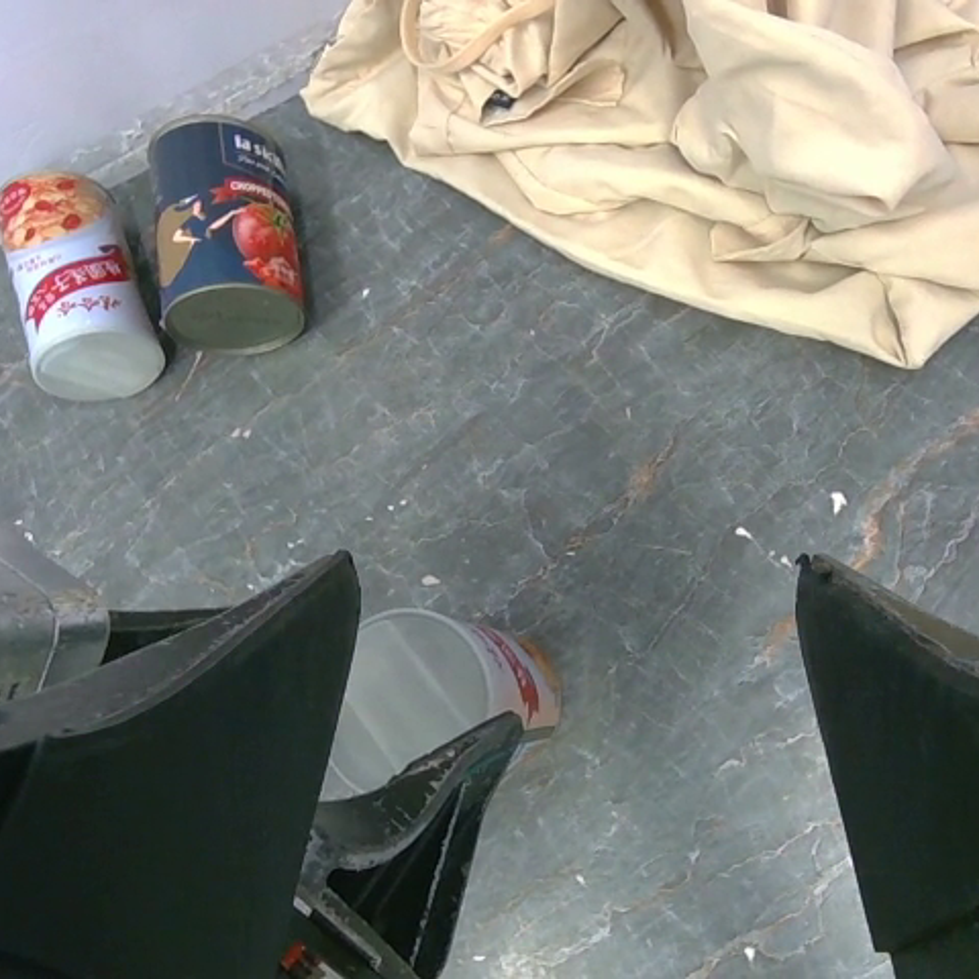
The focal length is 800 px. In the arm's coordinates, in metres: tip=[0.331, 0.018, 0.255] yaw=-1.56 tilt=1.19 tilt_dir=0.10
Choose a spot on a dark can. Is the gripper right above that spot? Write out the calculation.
Dark can: at (227, 243)
Spot straight below the gripper: (686, 671)
Gap right in the image ~ -0.221 m
Gap up in the image ~ 0.213 m
Image right, in the arm's axes = (cos(yaw), sin(yaw)) = (cos(-1.56), sin(-1.56)) = (0.011, -1.000)
Image up, in the arm's axes = (-sin(yaw), cos(yaw)) = (1.000, 0.011)
Move = gap right * image right + gap up * image up = -0.221 * (0.011, -1.000) + 0.213 * (1.000, 0.011) = (0.211, 0.223) m
Goal = tip + move = (0.331, 0.018) + (0.211, 0.223) = (0.542, 0.241) m
Length of the move = sqrt(0.211**2 + 0.223**2) = 0.307 m
Lined up (within 0.02 m)? 0.307 >= 0.02, so no
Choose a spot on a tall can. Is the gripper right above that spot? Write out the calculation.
Tall can: at (90, 337)
Spot straight below the gripper: (686, 671)
Gap right in the image ~ -0.305 m
Gap up in the image ~ 0.174 m
Image right, in the arm's axes = (cos(yaw), sin(yaw)) = (cos(-1.56), sin(-1.56)) = (0.011, -1.000)
Image up, in the arm's axes = (-sin(yaw), cos(yaw)) = (1.000, 0.011)
Move = gap right * image right + gap up * image up = -0.305 * (0.011, -1.000) + 0.174 * (1.000, 0.011) = (0.171, 0.307) m
Goal = tip + move = (0.331, 0.018) + (0.171, 0.307) = (0.502, 0.325) m
Length of the move = sqrt(0.171**2 + 0.307**2) = 0.351 m
Lined up (within 0.02 m)? 0.351 >= 0.02, so no
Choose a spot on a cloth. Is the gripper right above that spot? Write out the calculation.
Cloth: at (853, 174)
Spot straight below the gripper: (686, 671)
Gap right in the image ~ 0.082 m
Gap up in the image ~ 0.184 m
Image right, in the arm's axes = (cos(yaw), sin(yaw)) = (cos(-1.56), sin(-1.56)) = (0.011, -1.000)
Image up, in the arm's axes = (-sin(yaw), cos(yaw)) = (1.000, 0.011)
Move = gap right * image right + gap up * image up = 0.082 * (0.011, -1.000) + 0.184 * (1.000, 0.011) = (0.185, -0.080) m
Goal = tip + move = (0.331, 0.018) + (0.185, -0.080) = (0.516, -0.062) m
Length of the move = sqrt(0.185**2 + (-0.080)**2) = 0.202 m
Lined up (within 0.02 m)? 0.202 >= 0.02, so no
